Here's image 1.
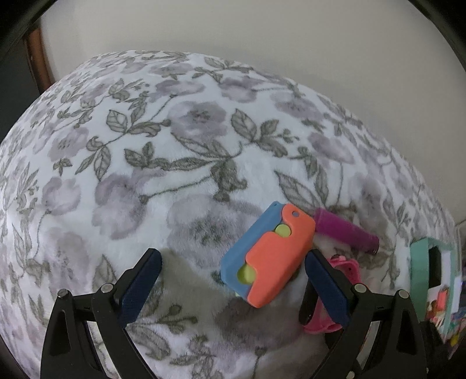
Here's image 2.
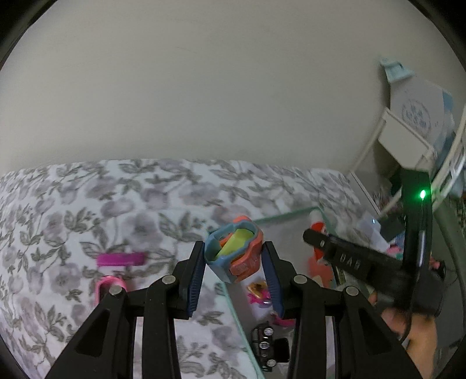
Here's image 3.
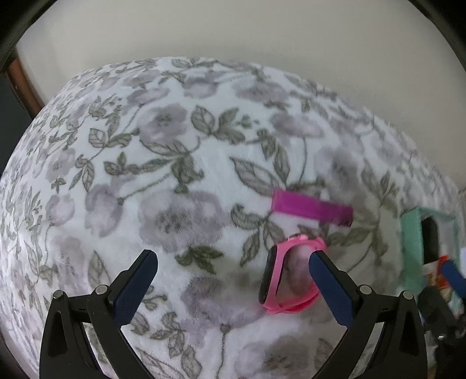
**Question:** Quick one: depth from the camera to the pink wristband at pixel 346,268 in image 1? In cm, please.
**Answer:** 11.5

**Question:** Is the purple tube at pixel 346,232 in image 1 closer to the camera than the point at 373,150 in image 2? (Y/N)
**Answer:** Y

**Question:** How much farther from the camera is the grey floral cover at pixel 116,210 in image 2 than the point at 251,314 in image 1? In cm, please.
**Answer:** 16.8

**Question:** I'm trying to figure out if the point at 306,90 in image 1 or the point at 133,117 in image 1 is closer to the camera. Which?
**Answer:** point at 133,117 in image 1

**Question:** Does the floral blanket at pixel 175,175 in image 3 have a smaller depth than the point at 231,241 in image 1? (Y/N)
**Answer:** N

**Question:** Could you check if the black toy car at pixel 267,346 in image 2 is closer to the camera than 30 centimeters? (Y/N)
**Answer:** Y

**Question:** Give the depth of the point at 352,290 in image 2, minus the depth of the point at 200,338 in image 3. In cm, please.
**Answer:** -4.5

